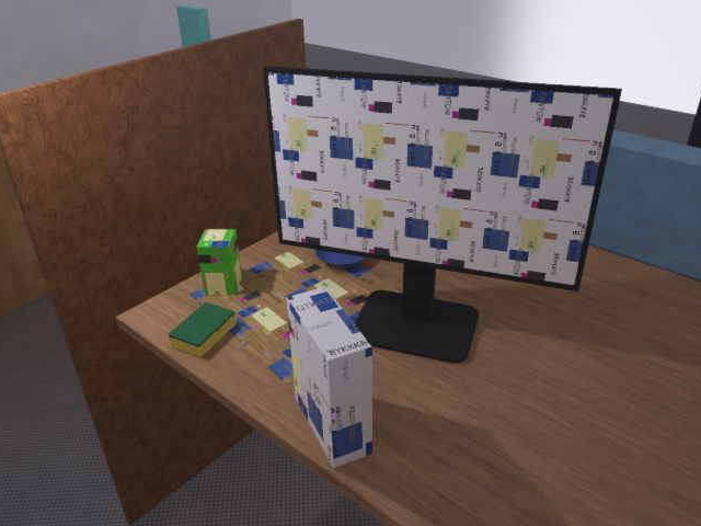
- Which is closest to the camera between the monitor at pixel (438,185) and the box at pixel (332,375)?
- The nearer one is the box.
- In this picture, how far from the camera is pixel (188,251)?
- Close to 66.8 inches.
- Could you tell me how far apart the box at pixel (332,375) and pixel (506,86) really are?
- Best guess: 18.9 inches.
